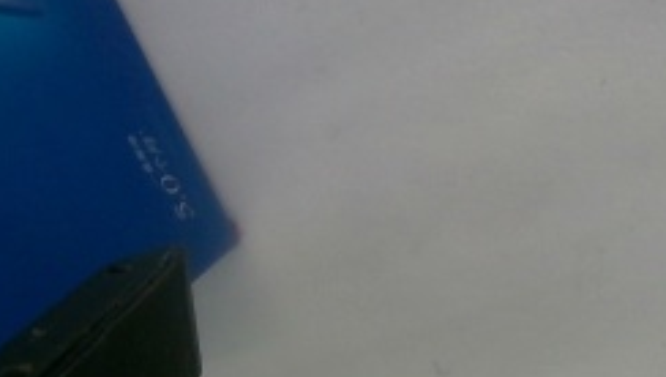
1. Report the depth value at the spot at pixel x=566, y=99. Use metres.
0.209 meters.
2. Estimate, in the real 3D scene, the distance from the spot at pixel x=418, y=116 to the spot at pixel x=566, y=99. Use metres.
approx 0.054 meters
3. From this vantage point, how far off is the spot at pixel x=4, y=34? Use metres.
The camera is 0.169 meters from the spot at pixel x=4, y=34.
